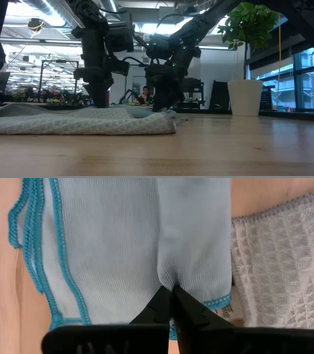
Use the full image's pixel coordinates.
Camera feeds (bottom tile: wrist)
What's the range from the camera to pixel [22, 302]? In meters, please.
0.123 meters.
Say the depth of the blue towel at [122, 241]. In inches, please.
4.3 inches.
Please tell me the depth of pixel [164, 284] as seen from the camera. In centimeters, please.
10.8 centimeters.
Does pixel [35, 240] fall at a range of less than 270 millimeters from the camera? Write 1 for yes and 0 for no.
1
